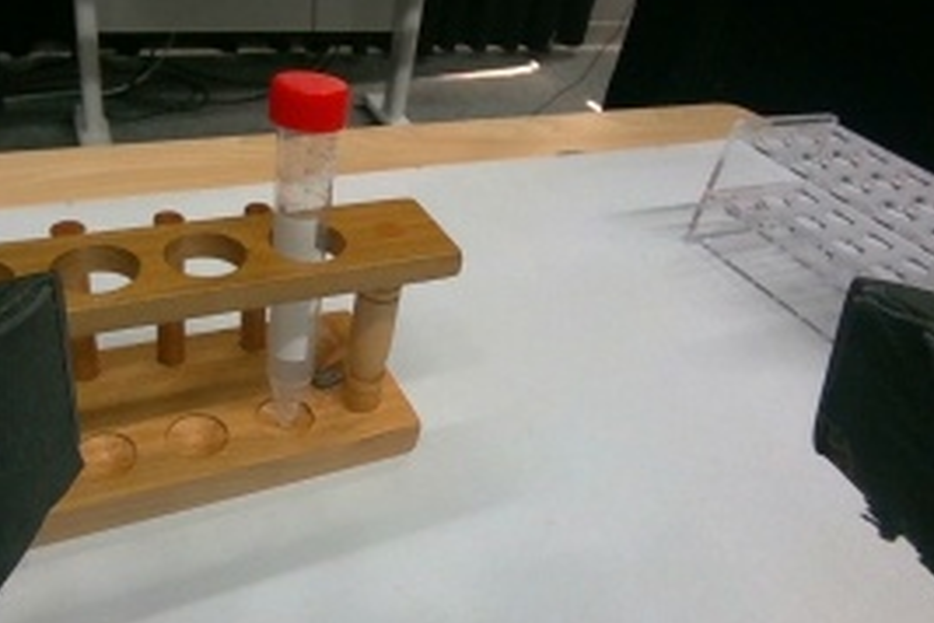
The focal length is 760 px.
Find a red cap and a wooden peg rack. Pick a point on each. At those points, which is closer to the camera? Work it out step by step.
Red cap: at (309, 92), depth ≈ 19.5 cm
Wooden peg rack: at (187, 446), depth ≈ 24.6 cm
Comparison: 19.5 < 24.6
Closer: red cap
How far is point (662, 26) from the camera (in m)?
1.487
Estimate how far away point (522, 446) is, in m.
0.285
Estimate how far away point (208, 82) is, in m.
2.051
